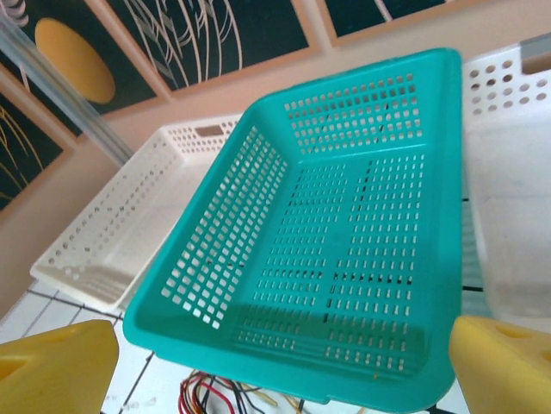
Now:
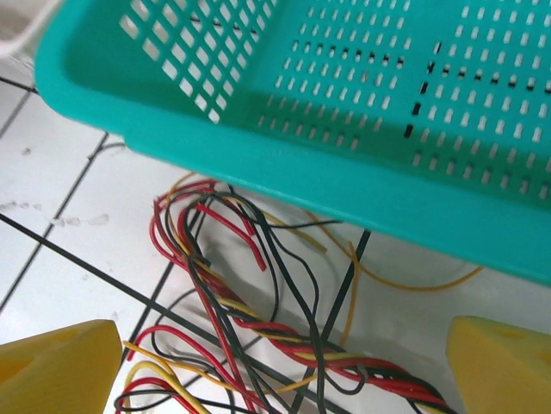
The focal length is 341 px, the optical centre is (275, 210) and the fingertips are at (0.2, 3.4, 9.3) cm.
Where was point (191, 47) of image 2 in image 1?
[198, 291]
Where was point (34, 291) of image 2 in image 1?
out of view
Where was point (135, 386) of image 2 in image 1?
out of view
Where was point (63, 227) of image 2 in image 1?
[128, 410]
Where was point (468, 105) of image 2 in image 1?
[358, 296]
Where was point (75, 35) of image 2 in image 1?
[141, 304]
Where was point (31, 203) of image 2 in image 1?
[111, 395]
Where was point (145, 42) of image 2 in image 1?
[173, 297]
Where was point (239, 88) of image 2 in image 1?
[231, 304]
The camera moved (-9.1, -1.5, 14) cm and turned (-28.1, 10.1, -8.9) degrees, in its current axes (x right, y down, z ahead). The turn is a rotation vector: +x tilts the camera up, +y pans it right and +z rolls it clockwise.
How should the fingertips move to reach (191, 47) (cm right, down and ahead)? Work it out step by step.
Same point in image 1: (198, 291)
Lens distortion: small
With the camera's turn undone = (198, 291) rotated by (28.1, -10.1, 8.9) degrees = (130, 101)
Disparity in x = 130 - 191 = -61 px
Pixels from centre = 130 - 275 = -145 px
Depth = (focal length · move right - pixels from centre · move ahead) / disparity = (341 · (-9.1) - (-145) · 14) / (-61) = (-3103.1 - (-2030)) / (-61) = -1073.1 / (-61) = 17.6 cm
Right of the camera = (x - centre x) · depth / focal length = (191 - 275) · 17.6 / 341 = -4.3 cm
Down from the camera = (y - centre y) · depth / focal length = (47 - 210) · 17.6 / 341 = -8.4 cm
From the fingertips = (right, down, depth) - fingertips = (-4.3, -8.4, 17.6) - (0.2, 3.4, 9.3) = (-4.5, -11.8, 8.3) cm
Between the fingers? no
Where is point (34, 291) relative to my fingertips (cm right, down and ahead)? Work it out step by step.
Same point in image 1: out of view, so can't triangulate
Depth ≈ 22.3 cm
Right of the camera = (x - centre x) · depth / focal length = (34 - 275) · 22.3 / 341 = -15.8 cm
Down from the camera = (y - centre y) · depth / focal length = (291 - 210) · 22.3 / 341 = 5.3 cm
From the fingertips = (right, down, depth) - fingertips = (-15.8, 5.3, 22.3) - (0.2, 3.4, 9.3) = (-16.0, 1.9, 13.0) cm
Between the fingers? no
